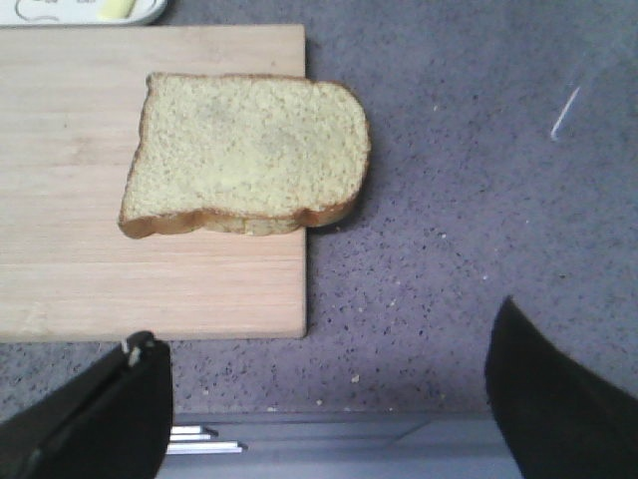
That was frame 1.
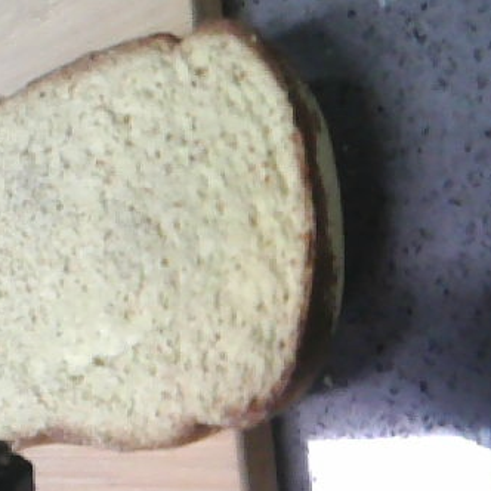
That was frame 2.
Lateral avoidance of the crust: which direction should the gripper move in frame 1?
Right
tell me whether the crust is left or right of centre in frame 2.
Right
